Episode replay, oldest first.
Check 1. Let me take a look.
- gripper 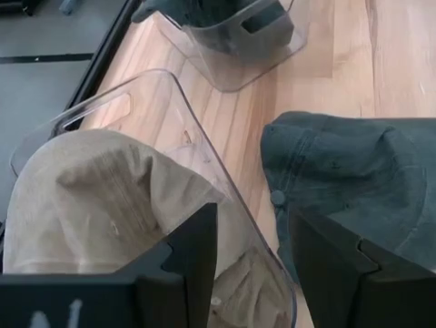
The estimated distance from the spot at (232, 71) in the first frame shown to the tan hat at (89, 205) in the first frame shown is 11 inches.
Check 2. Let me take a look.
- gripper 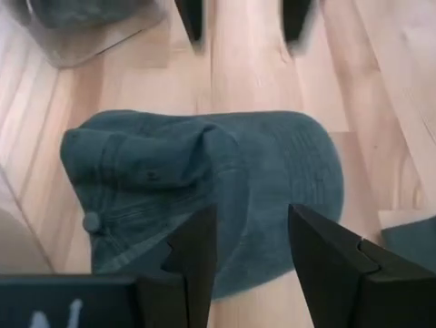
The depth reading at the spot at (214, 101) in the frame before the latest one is 15 inches.
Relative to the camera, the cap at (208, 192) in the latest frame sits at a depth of 8 inches.
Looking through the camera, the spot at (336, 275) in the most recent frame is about 3 inches away.
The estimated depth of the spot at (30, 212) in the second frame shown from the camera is 10 inches.
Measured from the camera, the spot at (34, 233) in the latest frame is 9 inches away.
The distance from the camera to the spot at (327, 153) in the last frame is 9 inches.
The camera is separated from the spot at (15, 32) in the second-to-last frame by 94 inches.
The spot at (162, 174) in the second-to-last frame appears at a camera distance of 8 inches.
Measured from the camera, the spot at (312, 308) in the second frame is 3 inches away.
